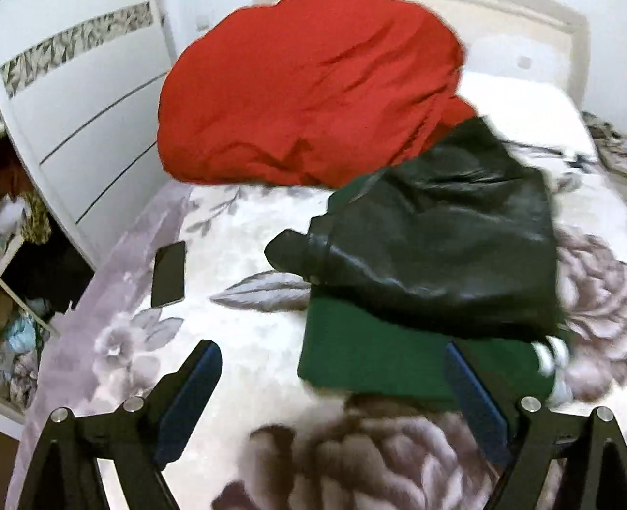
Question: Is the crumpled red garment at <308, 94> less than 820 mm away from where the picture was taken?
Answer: Yes.

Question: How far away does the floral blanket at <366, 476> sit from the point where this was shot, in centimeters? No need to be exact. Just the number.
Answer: 23

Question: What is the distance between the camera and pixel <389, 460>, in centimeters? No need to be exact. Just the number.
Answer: 24

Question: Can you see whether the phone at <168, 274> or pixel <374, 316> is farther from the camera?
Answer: phone at <168, 274>

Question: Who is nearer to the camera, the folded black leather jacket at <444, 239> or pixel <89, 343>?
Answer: folded black leather jacket at <444, 239>

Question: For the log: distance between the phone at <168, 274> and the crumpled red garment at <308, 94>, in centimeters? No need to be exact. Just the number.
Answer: 42

